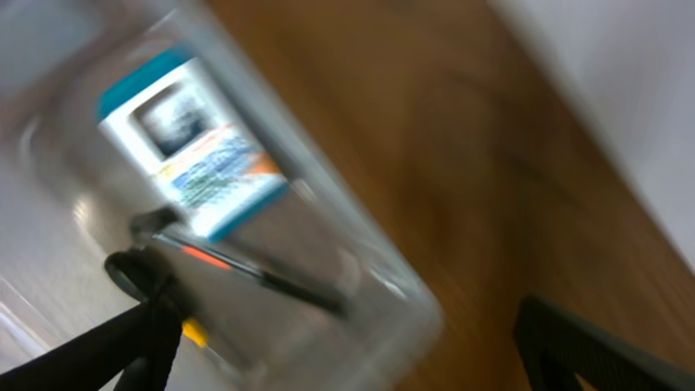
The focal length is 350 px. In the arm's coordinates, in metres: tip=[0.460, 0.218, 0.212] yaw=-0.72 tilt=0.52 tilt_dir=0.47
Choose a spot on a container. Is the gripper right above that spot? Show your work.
Container: pixel (290, 348)
Going straight down, the gripper lands at: (294, 245)
Gap right in the picture: about -0.003 m
Gap up in the picture: about -0.091 m
Picture right, in the arm's axes = (cos(yaw), sin(yaw)) = (cos(-0.72), sin(-0.72)) = (0.752, -0.659)
Picture up, in the arm's axes = (-sin(yaw), cos(yaw)) = (0.659, 0.752)
Move = gap right * picture right + gap up * picture up = -0.003 * (0.752, -0.659) + (-0.091) * (0.659, 0.752) = (-0.062, -0.066) m
Target = tip + move = (0.460, 0.218) + (-0.062, -0.066) = (0.398, 0.152) m
Distance to move = sqrt((-0.062)^2 + (-0.066)^2) = 0.091 m
Lined up (within 0.02 m)? 0.091 >= 0.02, so no
